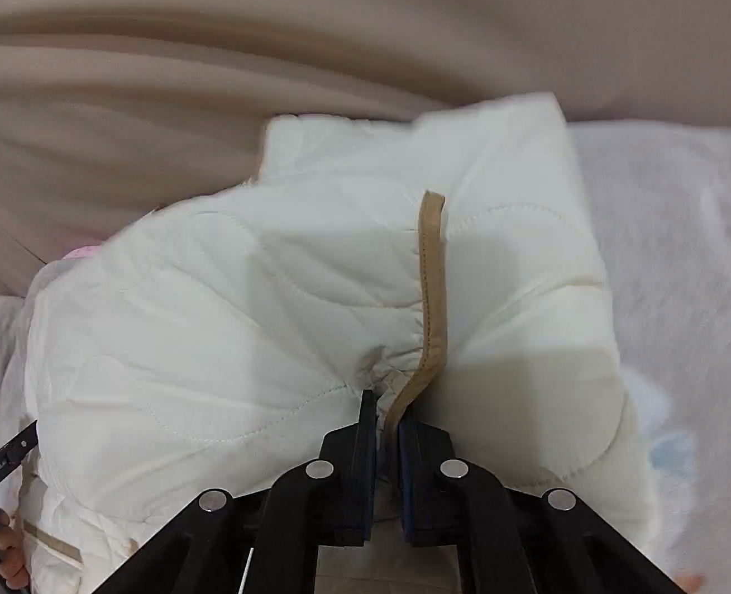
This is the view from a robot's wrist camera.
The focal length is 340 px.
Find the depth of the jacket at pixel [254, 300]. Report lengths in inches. 6.0 in.
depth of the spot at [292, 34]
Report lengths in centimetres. 17.0 cm.
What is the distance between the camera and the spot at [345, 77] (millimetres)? 200 mm.
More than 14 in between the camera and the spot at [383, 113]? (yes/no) No.
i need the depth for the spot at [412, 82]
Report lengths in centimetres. 20.0 cm.
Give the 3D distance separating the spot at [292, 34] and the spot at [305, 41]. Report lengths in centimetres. 1.0 cm.
